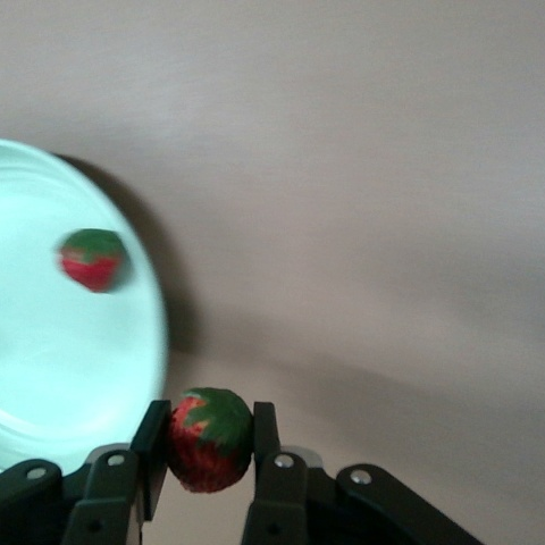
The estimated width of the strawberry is 3 cm.
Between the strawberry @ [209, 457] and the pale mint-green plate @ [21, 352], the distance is 19 cm.
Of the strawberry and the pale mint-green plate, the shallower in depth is the strawberry.
